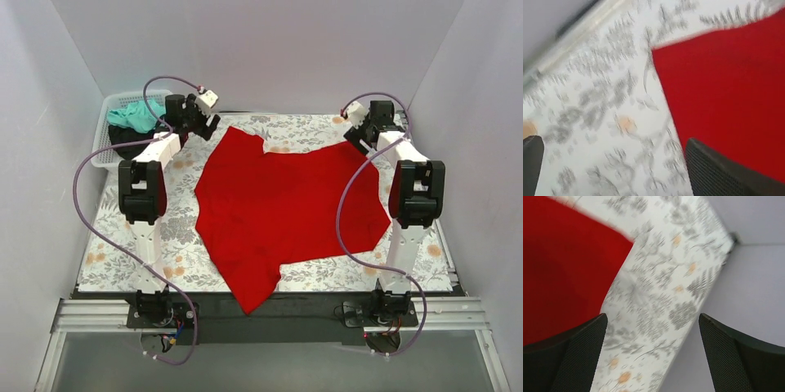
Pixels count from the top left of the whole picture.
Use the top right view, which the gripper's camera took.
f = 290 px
### With respect to the gripper, is the red t-shirt seen at (768, 91) located on the left or on the right?
Right.

### Forward gap along the approach axis between gripper tips and the red t-shirt seen at (768, 91)?
7.5 cm.

